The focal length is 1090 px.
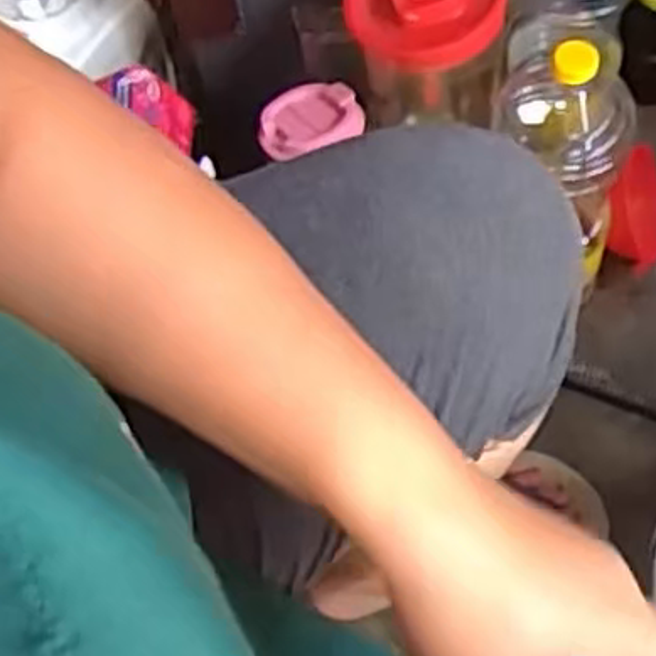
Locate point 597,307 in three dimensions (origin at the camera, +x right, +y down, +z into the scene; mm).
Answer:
(246, -19, 982)

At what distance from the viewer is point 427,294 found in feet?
1.44

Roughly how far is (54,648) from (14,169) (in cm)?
17.4

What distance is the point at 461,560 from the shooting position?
0.35 meters

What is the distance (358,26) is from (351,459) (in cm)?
56.0

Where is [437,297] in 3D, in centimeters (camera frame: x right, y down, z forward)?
(4.4, -1.3, 43.9)

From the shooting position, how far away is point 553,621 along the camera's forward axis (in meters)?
0.36

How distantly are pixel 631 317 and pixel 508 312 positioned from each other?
0.55 meters

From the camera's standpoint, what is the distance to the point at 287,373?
1.170ft

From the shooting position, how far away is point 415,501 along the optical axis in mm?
355

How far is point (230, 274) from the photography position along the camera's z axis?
365 mm

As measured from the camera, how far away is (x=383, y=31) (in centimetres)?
81.3

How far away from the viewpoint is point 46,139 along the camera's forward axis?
0.36 meters

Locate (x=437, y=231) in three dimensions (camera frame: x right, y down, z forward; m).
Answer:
(0.045, -0.039, 0.439)

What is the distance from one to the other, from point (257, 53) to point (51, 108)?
613 millimetres

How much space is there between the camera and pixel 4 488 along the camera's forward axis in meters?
0.22
